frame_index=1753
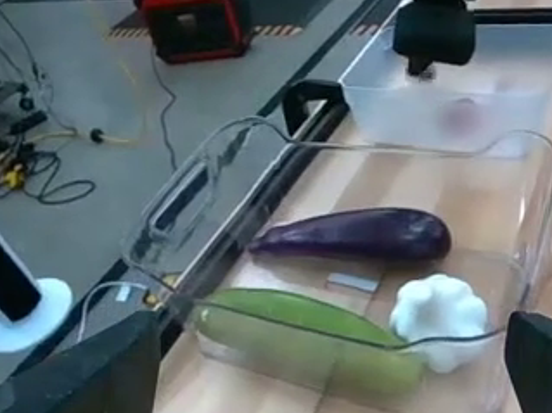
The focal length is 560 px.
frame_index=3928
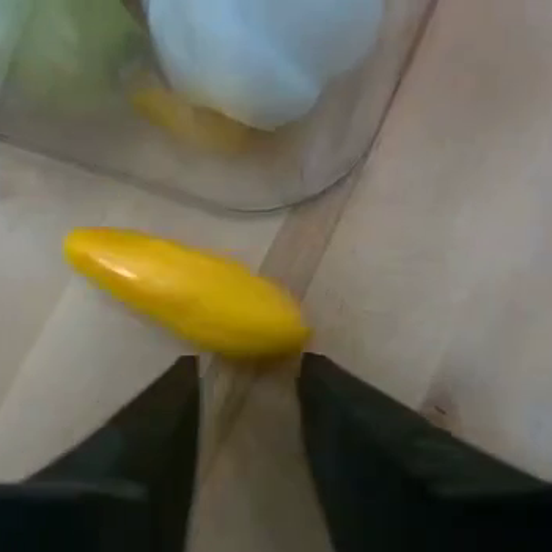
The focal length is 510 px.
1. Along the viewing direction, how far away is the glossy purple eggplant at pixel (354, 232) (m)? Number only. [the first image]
0.426
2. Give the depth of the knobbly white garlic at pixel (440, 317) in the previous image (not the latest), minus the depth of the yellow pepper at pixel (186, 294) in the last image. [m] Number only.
0.234
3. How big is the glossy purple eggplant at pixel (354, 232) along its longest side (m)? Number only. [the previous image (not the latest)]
0.156
